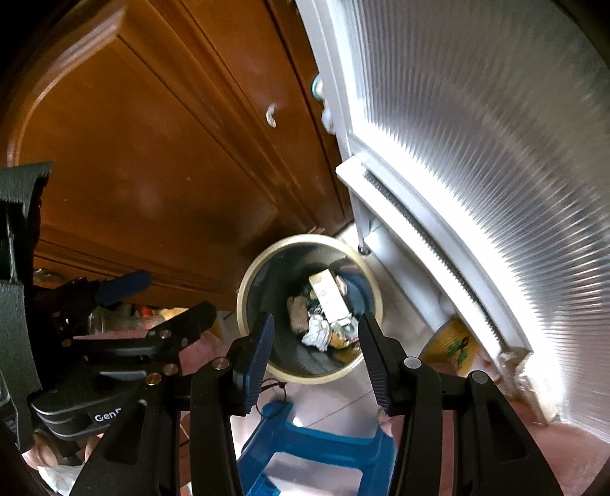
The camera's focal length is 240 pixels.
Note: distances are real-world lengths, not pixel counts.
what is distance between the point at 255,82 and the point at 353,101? Around 9.6 centimeters.
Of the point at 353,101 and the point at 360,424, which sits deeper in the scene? The point at 360,424.
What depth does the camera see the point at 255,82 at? Around 16.9 centimeters.
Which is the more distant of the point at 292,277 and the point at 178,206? The point at 292,277.
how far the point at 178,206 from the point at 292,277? Around 33.9 centimeters.
